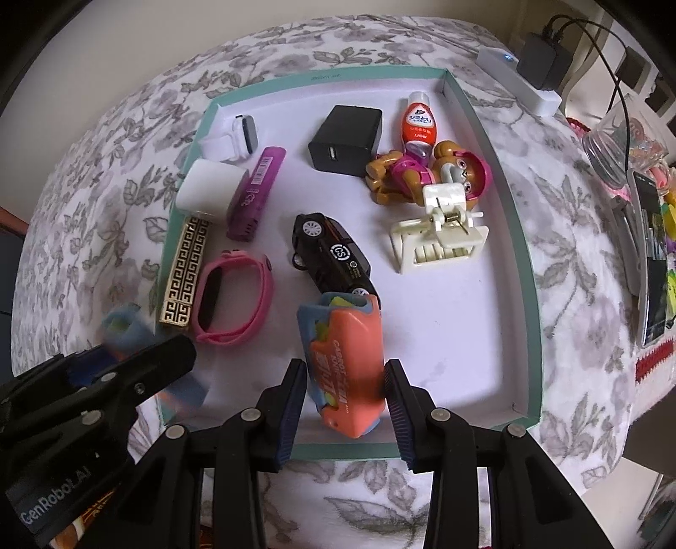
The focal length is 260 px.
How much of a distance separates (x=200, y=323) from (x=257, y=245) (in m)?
0.07

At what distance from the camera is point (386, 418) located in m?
0.14

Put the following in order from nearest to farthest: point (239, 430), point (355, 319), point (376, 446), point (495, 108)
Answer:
point (239, 430) → point (355, 319) → point (376, 446) → point (495, 108)

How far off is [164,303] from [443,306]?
0.17m

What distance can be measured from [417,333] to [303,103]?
22.7 centimetres

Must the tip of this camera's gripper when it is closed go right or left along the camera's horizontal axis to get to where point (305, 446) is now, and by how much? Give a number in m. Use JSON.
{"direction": "left", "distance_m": 0.022}

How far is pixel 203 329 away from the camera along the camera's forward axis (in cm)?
15.1

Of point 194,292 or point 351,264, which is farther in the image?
point 194,292

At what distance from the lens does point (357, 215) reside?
166 millimetres

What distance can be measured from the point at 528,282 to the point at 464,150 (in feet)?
0.30

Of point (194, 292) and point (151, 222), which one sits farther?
point (151, 222)

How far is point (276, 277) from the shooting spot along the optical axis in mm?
164

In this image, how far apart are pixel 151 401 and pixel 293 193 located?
0.20 m

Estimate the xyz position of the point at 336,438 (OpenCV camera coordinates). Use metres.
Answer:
(-0.004, 0.084, 0.140)

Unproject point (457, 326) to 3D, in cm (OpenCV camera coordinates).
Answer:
(6.9, 1.7, 14.6)

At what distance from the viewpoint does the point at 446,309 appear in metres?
0.15

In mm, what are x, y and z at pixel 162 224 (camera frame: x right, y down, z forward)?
(-166, -67, 191)

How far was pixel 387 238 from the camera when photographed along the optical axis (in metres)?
0.16

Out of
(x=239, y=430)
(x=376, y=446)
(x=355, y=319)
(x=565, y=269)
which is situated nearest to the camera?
(x=239, y=430)

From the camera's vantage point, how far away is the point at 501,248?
148mm

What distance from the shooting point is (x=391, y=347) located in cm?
14.8

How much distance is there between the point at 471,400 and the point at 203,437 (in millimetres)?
144

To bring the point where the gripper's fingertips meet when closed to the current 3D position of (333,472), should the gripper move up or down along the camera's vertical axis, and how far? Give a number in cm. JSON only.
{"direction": "down", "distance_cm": 7.3}

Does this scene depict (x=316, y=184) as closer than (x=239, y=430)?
No

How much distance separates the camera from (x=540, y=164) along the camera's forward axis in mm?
162

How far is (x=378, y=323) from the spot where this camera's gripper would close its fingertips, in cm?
3.8

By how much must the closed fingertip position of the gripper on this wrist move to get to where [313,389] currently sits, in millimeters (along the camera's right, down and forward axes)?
(-15, 8, -10)
